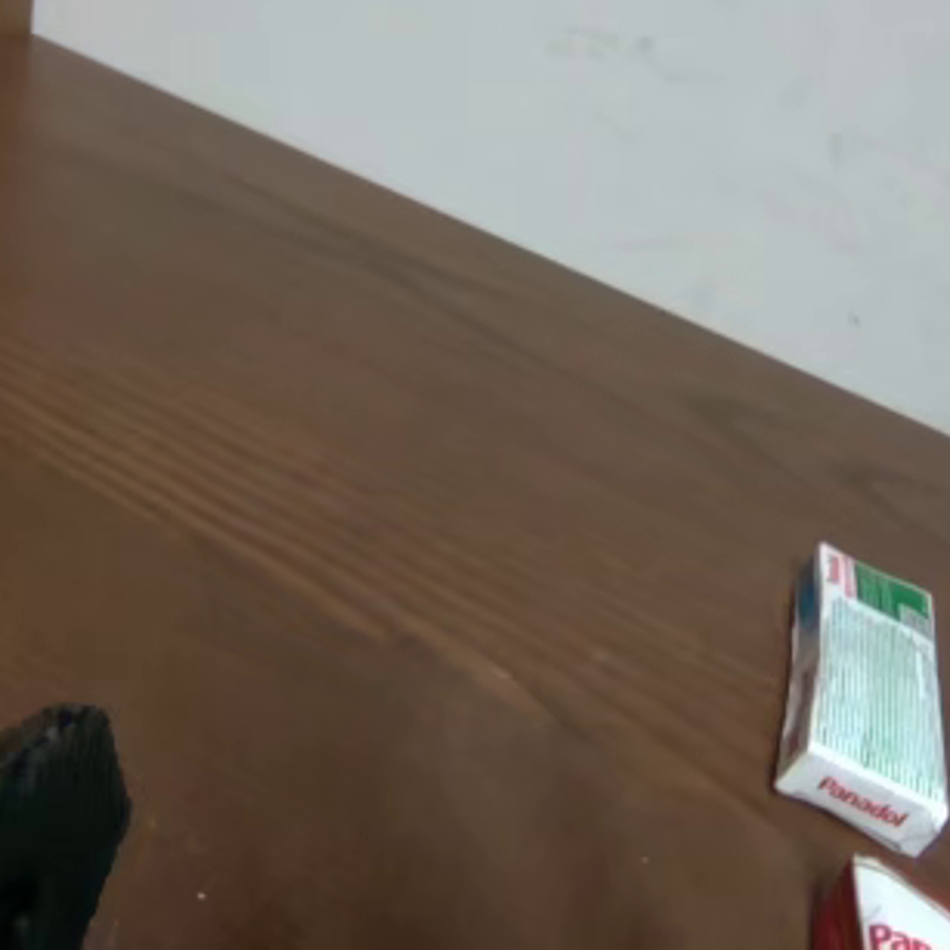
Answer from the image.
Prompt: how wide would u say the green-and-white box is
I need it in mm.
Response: 52 millimetres.

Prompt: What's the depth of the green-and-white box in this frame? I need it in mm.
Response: 329 millimetres.

